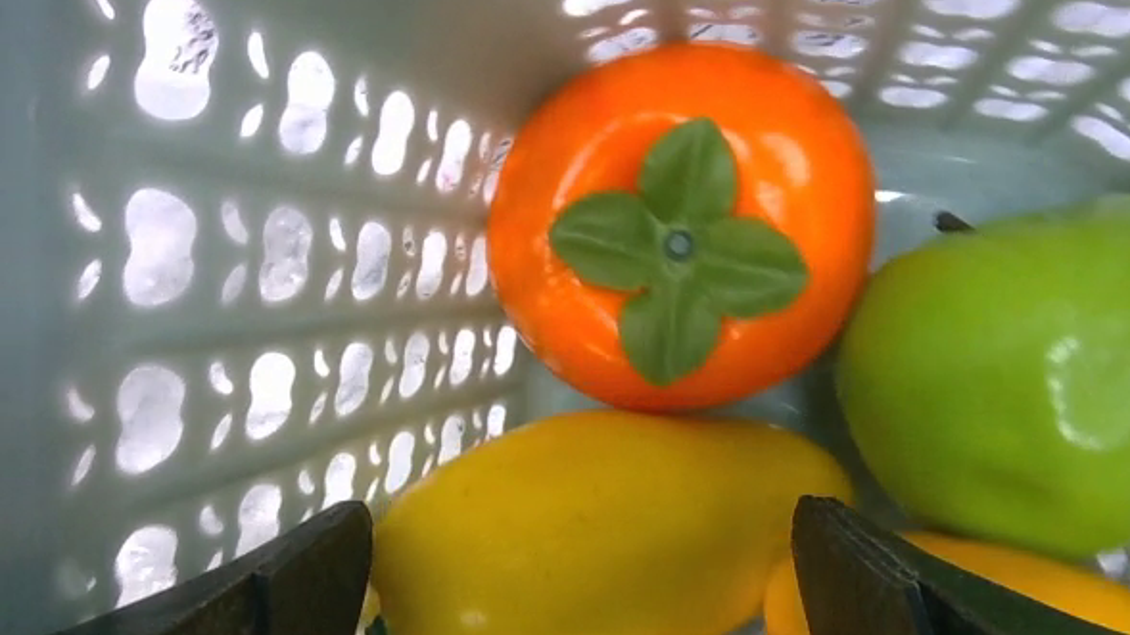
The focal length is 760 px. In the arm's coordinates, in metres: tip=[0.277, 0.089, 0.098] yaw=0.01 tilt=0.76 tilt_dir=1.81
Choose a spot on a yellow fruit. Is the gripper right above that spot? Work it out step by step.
Yellow fruit: pixel (589, 545)
Where the gripper would land: (583, 512)
Offset right in the image ~ 0.003 m
Offset up in the image ~ -0.005 m
Image right, in the arm's axes = (cos(yaw), sin(yaw)) = (cos(0.01), sin(0.01)) = (1.000, 0.010)
Image up, in the arm's axes = (-sin(yaw), cos(yaw)) = (-0.010, 1.000)
Move = offset right * image right + offset up * image up = 0.003 * (1.000, 0.010) + (-0.005) * (-0.010, 1.000) = (0.003, -0.005) m
Target = tip + move = (0.277, 0.089) + (0.003, -0.005) = (0.280, 0.084) m
Length of the move = sqrt(0.003**2 + (-0.005)**2) = 0.006 m
Lined up (within 0.02 m)? 0.006 < 0.02, so yes
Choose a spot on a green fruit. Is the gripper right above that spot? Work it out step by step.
Green fruit: pixel (1033, 369)
Where the gripper would land: (583, 512)
Offset right in the image ~ 0.083 m
Offset up in the image ~ 0.028 m
Image right, in the arm's axes = (cos(yaw), sin(yaw)) = (cos(0.01), sin(0.01)) = (1.000, 0.010)
Image up, in the arm's axes = (-sin(yaw), cos(yaw)) = (-0.010, 1.000)
Move = offset right * image right + offset up * image up = 0.083 * (1.000, 0.010) + 0.028 * (-0.010, 1.000) = (0.083, 0.029) m
Target = tip + move = (0.277, 0.089) + (0.083, 0.029) = (0.360, 0.118) m
Length of the move = sqrt(0.083**2 + 0.029**2) = 0.088 m
Lined up (within 0.02 m)? 0.088 >= 0.02, so no
